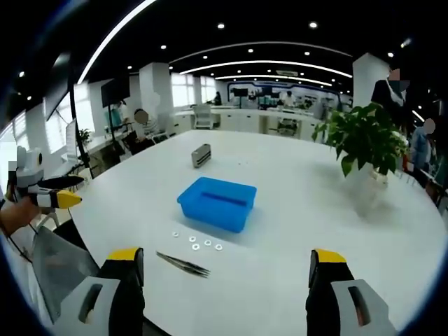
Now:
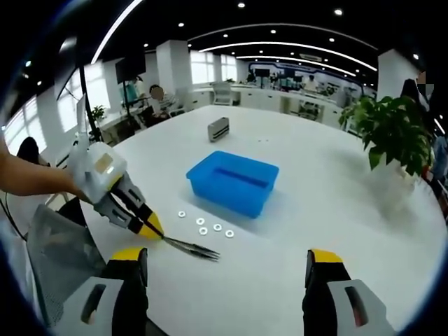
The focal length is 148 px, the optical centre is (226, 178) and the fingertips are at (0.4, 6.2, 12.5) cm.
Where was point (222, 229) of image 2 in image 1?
[212, 244]
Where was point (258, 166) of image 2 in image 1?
[238, 188]
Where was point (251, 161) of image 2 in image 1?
[232, 184]
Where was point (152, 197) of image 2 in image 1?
[146, 220]
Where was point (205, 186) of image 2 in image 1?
[194, 208]
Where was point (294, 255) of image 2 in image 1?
[278, 261]
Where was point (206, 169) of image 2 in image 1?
[193, 193]
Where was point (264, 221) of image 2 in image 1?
[247, 234]
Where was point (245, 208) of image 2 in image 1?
[230, 224]
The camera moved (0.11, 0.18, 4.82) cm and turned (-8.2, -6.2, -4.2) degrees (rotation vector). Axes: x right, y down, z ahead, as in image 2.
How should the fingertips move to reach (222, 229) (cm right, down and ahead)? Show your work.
Match in image 1: (212, 244)
Lens distortion: too large to triangulate
Estimated depth ≈ 25.5 cm
Right of the camera ≈ -0.6 cm
Down from the camera ≈ 9.2 cm
From the fingertips = (right, down, depth) - fingertips = (-0.6, 9.2, 25.5) - (0.4, 6.2, 12.5) = (-1.0, 3.0, 13.0) cm
Would the fingertips close on that exact spot? no
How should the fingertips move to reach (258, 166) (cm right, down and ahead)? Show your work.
Match in image 1: (238, 188)
Lens distortion: small
Without the rotation = (238, 188) rotated by (8.2, 6.2, 4.2) degrees = (254, 168)
Shift in x = 254 - 258 = -4 px, too small to triangulate
Estimated depth ≈ 33.0 cm
Right of the camera ≈ 7.4 cm
Down from the camera ≈ -2.8 cm
From the fingertips = (right, down, depth) - fingertips = (7.4, -2.8, 33.0) - (0.4, 6.2, 12.5) = (7.0, -9.0, 20.5) cm
Would the fingertips close on that exact spot? no
